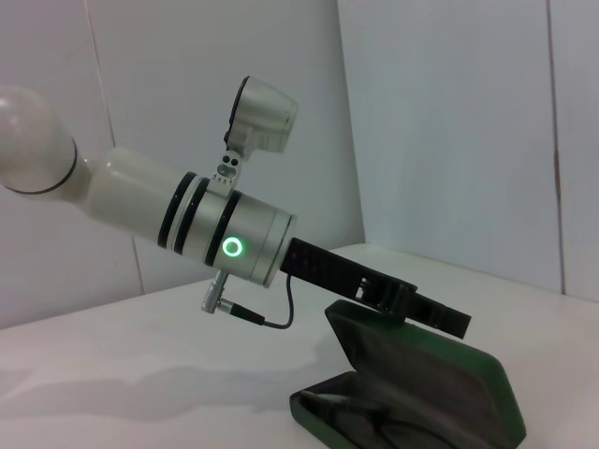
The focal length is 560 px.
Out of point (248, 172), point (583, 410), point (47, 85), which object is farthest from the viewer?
point (248, 172)

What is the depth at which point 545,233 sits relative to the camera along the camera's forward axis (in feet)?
1.983

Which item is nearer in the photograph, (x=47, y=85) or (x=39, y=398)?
(x=39, y=398)

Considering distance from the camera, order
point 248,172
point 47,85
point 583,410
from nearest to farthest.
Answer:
point 583,410 < point 47,85 < point 248,172

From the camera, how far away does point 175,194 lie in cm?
34.7

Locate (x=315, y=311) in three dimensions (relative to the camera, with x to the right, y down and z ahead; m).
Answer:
(0.012, 0.101, 0.665)

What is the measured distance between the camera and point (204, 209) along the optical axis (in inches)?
13.69

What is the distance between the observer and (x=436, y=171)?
0.738 meters

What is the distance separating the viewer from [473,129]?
2.163 ft

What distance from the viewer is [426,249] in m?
0.803

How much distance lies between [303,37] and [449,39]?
0.881 feet

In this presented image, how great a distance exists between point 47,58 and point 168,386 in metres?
0.436

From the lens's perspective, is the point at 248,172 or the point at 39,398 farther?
the point at 248,172

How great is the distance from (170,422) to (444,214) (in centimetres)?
44.4

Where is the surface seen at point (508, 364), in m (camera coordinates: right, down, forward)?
(0.172, 0.117, 0.484)

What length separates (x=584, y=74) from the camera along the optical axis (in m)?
0.519

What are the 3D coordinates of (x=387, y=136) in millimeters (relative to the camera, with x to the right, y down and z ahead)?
(117, -130, 818)

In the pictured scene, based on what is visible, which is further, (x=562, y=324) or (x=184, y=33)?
(x=184, y=33)

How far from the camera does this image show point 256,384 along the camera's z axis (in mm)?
503

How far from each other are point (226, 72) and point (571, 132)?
18.40 inches

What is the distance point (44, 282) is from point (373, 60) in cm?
54.0

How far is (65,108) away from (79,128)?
0.028 m

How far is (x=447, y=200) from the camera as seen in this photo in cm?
73.1
